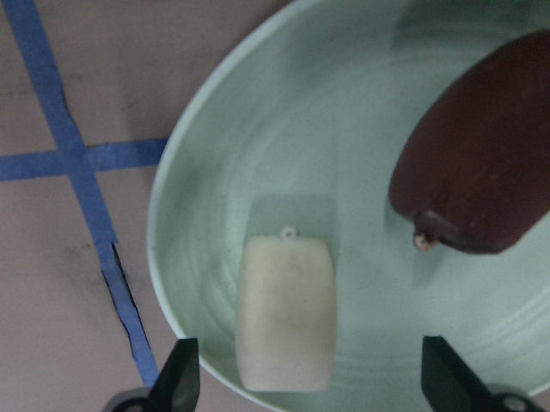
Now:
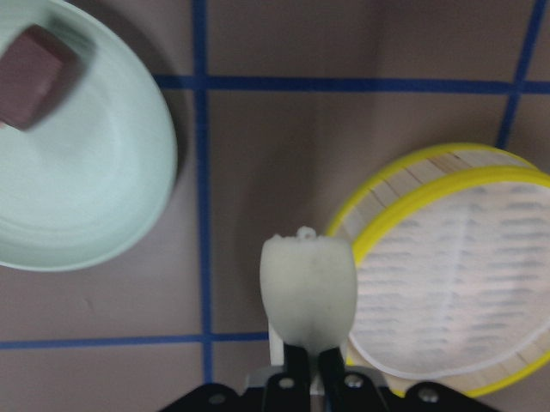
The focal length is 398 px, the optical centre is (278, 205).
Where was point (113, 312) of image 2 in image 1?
out of view
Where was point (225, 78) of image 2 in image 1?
out of view
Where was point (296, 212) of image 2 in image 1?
out of view
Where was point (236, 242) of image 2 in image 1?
out of view
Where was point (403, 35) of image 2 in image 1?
out of view
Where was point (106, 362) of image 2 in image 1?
out of view
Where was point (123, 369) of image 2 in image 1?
out of view
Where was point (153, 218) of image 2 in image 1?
out of view
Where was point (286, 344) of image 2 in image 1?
on the gripper
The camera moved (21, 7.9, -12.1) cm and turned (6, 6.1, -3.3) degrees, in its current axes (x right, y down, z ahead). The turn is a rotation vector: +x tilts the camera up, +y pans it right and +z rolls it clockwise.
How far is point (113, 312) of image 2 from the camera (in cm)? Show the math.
In image 1: out of view, so can't triangulate
Depth by eye ≈ 35.9 cm
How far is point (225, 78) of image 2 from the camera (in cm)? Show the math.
In image 1: out of view, so can't triangulate
Depth by eye ≈ 28.4 cm
